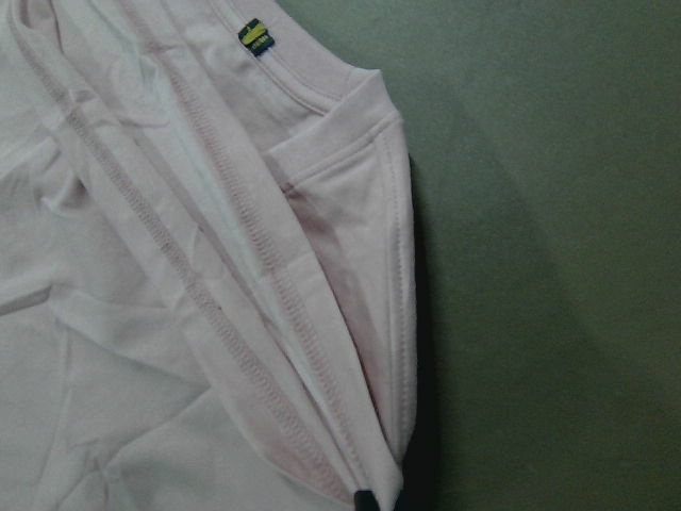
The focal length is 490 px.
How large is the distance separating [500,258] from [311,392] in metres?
0.09

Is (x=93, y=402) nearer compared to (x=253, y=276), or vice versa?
(x=253, y=276)

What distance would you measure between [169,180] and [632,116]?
0.20 meters

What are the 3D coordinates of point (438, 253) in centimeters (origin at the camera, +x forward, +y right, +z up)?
(20.2, 4.0, 0.0)

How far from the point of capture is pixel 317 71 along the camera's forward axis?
0.22m

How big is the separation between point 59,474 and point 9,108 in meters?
0.20

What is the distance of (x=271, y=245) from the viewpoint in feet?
0.68

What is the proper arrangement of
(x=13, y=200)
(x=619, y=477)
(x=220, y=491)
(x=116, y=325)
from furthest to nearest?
(x=13, y=200) → (x=116, y=325) → (x=220, y=491) → (x=619, y=477)

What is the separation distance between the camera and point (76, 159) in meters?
0.25

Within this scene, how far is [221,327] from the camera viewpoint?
21.3 cm

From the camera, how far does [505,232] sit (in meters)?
0.20

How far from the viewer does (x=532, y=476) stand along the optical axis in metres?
0.19

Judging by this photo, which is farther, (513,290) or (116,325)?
(116,325)

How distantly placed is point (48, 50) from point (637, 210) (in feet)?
0.97

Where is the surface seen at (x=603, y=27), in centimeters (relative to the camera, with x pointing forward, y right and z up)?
(18.9, 10.1, 8.8)

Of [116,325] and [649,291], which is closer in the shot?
[649,291]

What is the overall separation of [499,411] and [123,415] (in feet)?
0.56

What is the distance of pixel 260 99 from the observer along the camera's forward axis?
9.04 inches

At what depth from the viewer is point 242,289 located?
21.4 centimetres

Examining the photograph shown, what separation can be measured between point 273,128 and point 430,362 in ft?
0.41

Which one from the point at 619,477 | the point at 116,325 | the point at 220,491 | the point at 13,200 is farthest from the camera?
the point at 13,200

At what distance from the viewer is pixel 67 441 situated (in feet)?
0.80

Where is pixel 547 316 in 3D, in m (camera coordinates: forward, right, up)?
(0.190, 0.079, -0.024)
